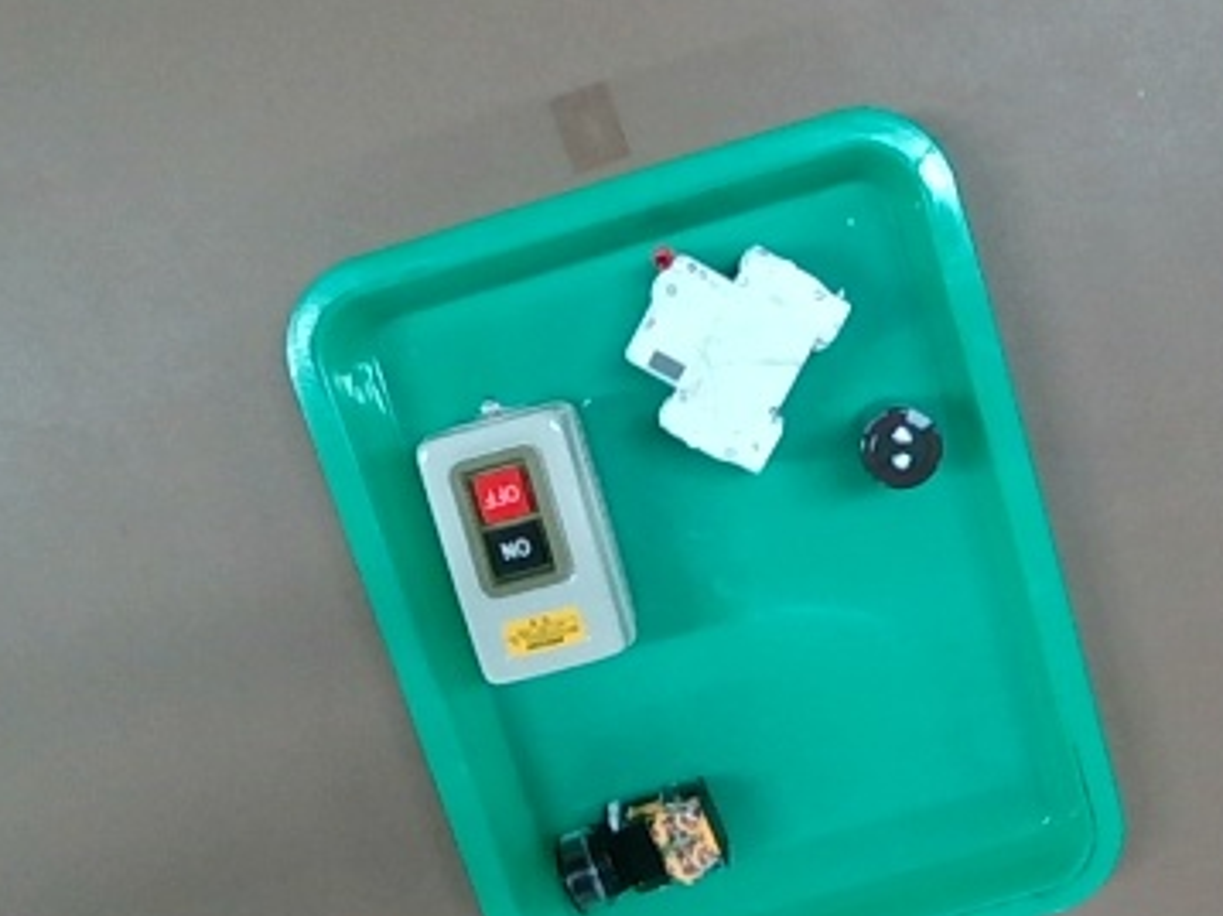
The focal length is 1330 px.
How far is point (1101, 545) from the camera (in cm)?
54.6
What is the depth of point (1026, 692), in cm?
55.2
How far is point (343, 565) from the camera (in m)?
0.55
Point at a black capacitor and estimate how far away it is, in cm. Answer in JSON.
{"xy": [900, 446], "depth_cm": 48.7}
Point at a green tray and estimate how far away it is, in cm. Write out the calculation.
Position in the image: (855, 651)
Opposite edges: (396, 676), (1034, 485)
Size in the image = √((1034 − 396)² + (676 − 485)²) = 666 px
Real size ≈ 26.1 cm
Depth = focal length × real size / size in the image = 1330 × 26.1 / 666 = 52.1 cm
